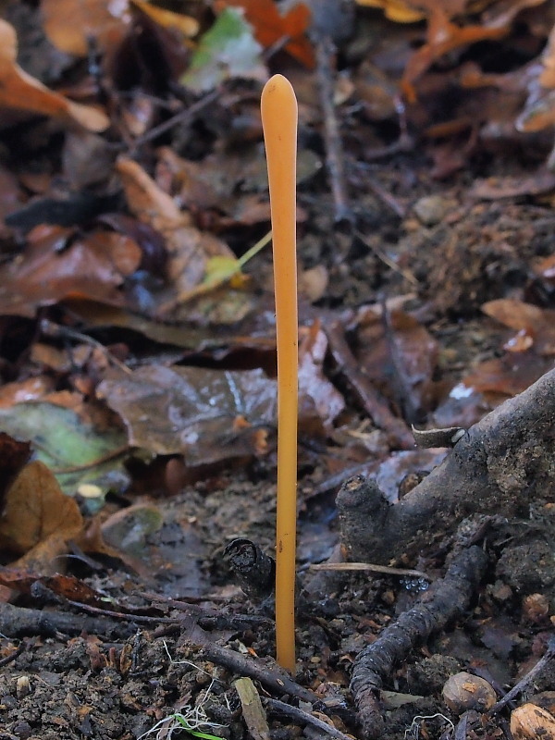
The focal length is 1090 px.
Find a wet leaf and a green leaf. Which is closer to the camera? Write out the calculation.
Wet leaf: at (193, 412), depth ≈ 27.1 cm
Green leaf: at (225, 54), depth ≈ 35.8 cm
Comparison: 27.1 < 35.8
Closer to the camera: wet leaf
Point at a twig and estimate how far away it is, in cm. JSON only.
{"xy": [332, 126], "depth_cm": 35.2}
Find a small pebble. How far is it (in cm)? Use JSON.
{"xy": [468, 693], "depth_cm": 18.7}
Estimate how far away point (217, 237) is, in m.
0.338
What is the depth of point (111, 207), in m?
0.342
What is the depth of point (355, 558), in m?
0.208
